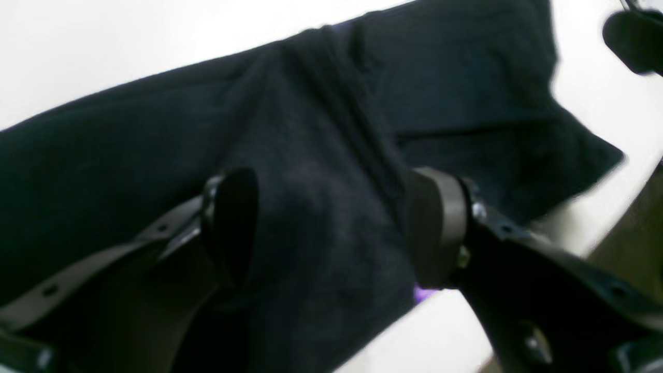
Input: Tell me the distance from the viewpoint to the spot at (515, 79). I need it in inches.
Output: 9.3 in
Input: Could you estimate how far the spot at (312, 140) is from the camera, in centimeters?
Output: 17.6 cm
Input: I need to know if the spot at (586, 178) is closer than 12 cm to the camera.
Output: no
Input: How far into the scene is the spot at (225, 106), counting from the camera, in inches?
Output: 6.3 in
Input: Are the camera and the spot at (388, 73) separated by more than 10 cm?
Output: yes
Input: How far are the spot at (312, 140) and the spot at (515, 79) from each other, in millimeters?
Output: 187 mm
